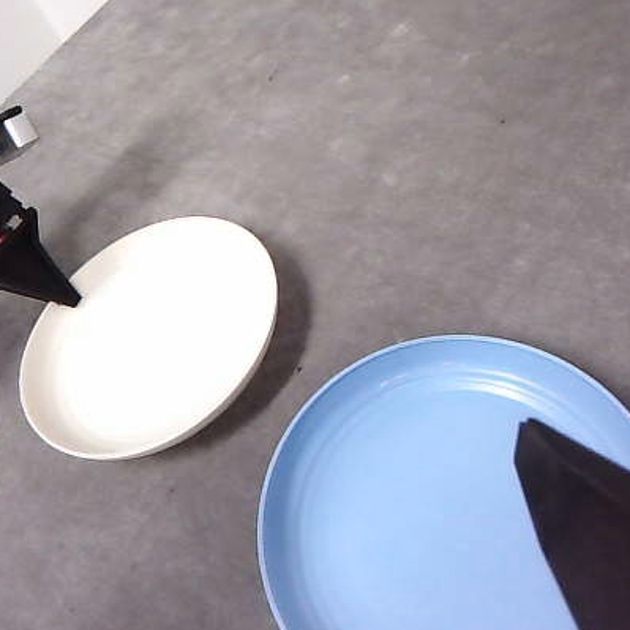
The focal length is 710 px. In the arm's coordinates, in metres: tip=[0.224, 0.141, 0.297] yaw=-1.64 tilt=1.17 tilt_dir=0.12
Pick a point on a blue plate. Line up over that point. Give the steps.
Blue plate: at (463, 498)
Where the gripper would land: below the image
Error right in the image ≈ 0.006 m
Error up in the image ≈ 0.107 m
Image right, in the arm's axes = (cos(yaw), sin(yaw)) = (cos(-1.64), sin(-1.64)) = (-0.069, -0.998)
Image up, in the arm's axes = (-sin(yaw), cos(yaw)) = (0.998, -0.069)
Move = error right × image right + error up × image up = 0.006 × (-0.069, -0.998) + 0.107 × (0.998, -0.069) = (0.106, -0.013) m
Goal = tip + move = (0.224, 0.141) + (0.106, -0.013) = (0.330, 0.128) m
Length of the move = √(0.106² + (-0.013)²) = 0.107 m
Lined up already (within 0.02 m)? 0.107 ≥ 0.02, so no
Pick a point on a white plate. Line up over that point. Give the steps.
White plate: at (153, 340)
Where the gripper would land: below the image
Error right in the image ≈ -0.182 m
Error up in the image ≈ 0.250 m
Image right, in the arm's axes = (cos(yaw), sin(yaw)) = (cos(-1.64), sin(-1.64)) = (-0.069, -0.998)
Image up, in the arm's axes = (-sin(yaw), cos(yaw)) = (0.998, -0.069)
Move = error right × image right + error up × image up = -0.182 × (-0.069, -0.998) + 0.250 × (0.998, -0.069) = (0.262, 0.164) m
Goal = tip + move = (0.224, 0.141) + (0.262, 0.164) = (0.486, 0.305) m
Length of the move = √(0.262² + 0.164²) = 0.309 m
Lined up already (within 0.02 m)? 0.309 ≥ 0.02, so no
